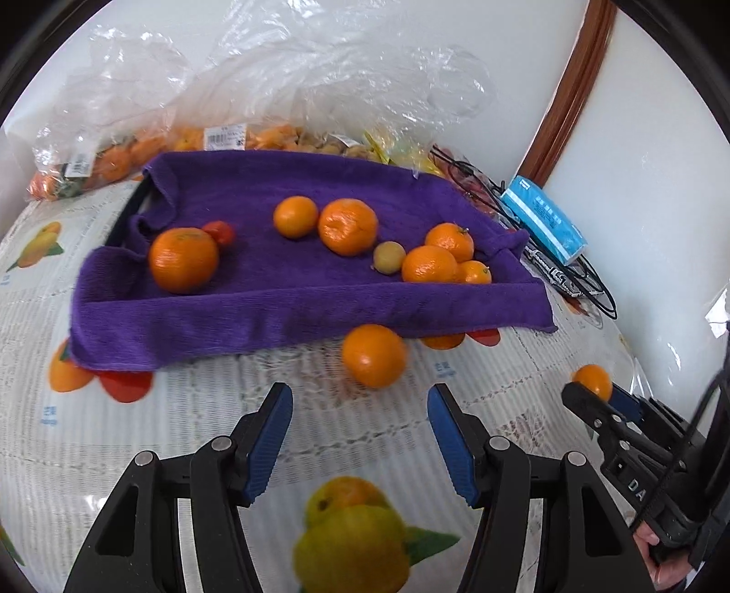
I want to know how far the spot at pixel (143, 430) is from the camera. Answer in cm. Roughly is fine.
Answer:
9 centimetres
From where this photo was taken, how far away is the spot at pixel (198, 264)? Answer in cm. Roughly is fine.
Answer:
13 centimetres
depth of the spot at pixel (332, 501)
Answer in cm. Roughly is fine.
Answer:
11 centimetres
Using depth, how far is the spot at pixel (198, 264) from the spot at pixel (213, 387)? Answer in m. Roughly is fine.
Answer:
0.07 metres
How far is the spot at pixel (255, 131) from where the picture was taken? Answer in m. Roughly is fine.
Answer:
0.26 metres
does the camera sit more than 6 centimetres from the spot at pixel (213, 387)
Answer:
yes
